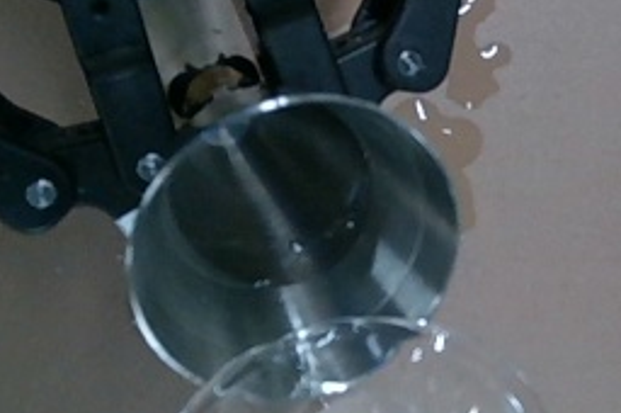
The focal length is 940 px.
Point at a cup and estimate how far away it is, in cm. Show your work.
Position in the image: (304, 215)
Edge pixels: (127, 269), (447, 180)
Span in pixels = sqrt((447 - 127)^2 + (269 - 180)^2) = 332 px
Real span: about 5.3 cm
Distance = focal length * real span / span in pixels = 940 * 5.3 / 332 = 15.0 cm
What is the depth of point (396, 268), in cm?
16.6
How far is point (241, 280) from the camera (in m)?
0.160
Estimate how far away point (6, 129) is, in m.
0.156
